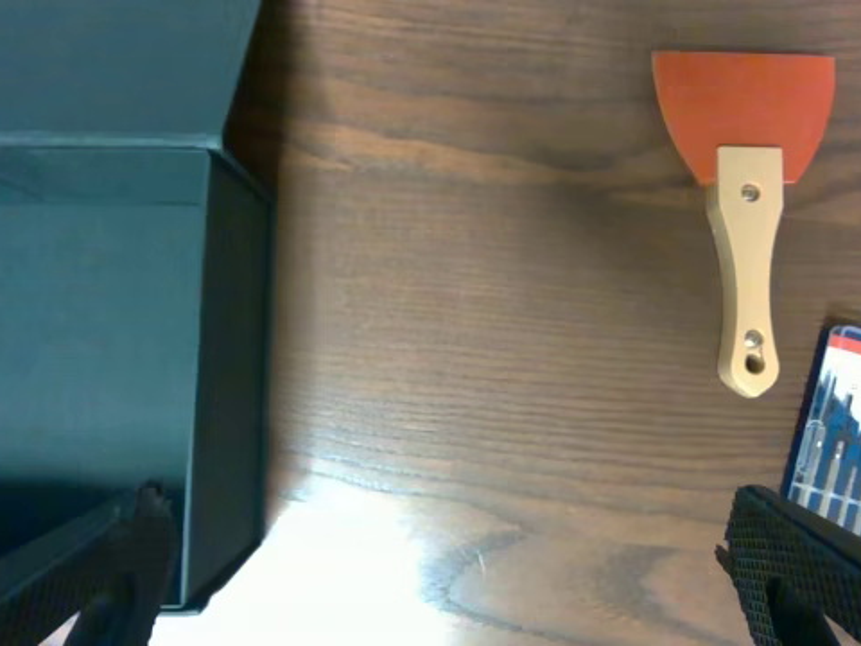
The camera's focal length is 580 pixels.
Decreasing the gripper's distance from the beige tool handle requires a lateral move to the right.
In the image, the sideways direction away from the scraper for the gripper is left.
